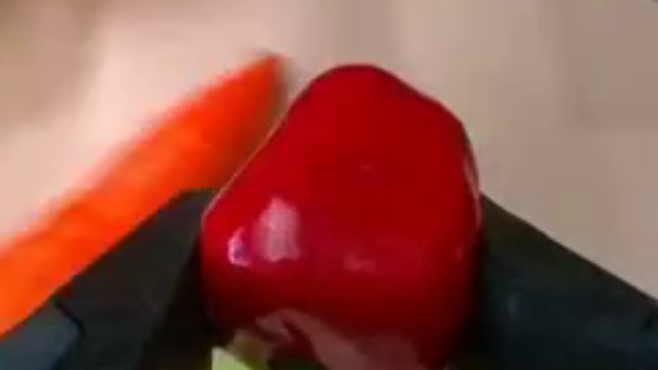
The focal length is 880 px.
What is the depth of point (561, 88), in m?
0.25
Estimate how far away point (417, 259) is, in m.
0.08
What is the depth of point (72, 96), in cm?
26.5
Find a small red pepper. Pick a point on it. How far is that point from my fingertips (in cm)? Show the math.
Where the fingertips would meet: at (334, 230), depth ~ 11.0 cm
Small red pepper: at (343, 219), depth ~ 8.4 cm
Forward = object depth - fingertip depth = 8.4 - 11.0 = -2.6 cm
Right of the fingertips ~ -0.1 cm
Down from the fingertips ~ -0.5 cm
Total distance = sqrt(forward**2 + right**2 + down**2) = sqrt((-2.6)**2 + (-0.1)**2 + (-0.5)**2) = 2.6 cm
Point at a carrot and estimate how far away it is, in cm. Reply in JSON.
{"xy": [194, 148], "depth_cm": 22.2}
